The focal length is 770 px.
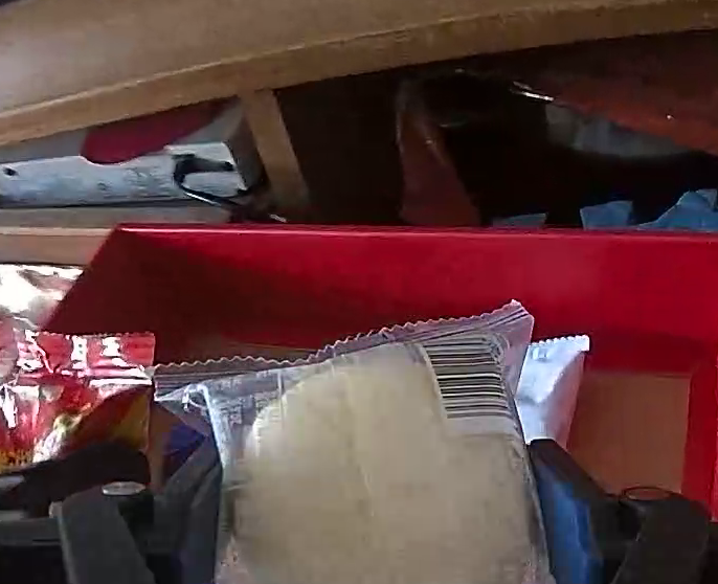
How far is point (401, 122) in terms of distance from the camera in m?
0.397

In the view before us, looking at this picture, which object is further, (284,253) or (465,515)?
(284,253)

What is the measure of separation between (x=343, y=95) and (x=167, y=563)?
13.51 inches

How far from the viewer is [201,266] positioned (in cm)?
35.8

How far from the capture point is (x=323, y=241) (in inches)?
12.59

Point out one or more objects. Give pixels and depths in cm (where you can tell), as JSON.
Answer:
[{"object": "white sachet", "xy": [553, 394], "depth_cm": 27.9}, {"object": "clear-wrapped pale round cake", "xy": [373, 509]}]

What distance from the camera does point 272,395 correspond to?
135 mm

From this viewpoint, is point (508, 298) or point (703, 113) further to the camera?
point (703, 113)

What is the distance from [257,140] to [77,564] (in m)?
0.329

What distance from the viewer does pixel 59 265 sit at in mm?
432

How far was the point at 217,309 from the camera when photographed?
375 mm

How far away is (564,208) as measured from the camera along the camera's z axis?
43.2cm

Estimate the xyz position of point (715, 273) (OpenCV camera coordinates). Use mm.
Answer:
(130, -6, 266)

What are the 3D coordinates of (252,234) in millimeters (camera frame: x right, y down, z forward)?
(-45, -24, 331)

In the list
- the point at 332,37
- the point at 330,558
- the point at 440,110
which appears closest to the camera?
the point at 330,558

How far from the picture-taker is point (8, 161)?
0.470m

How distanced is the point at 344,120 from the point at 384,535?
1.047ft

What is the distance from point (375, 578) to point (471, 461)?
0.024 m
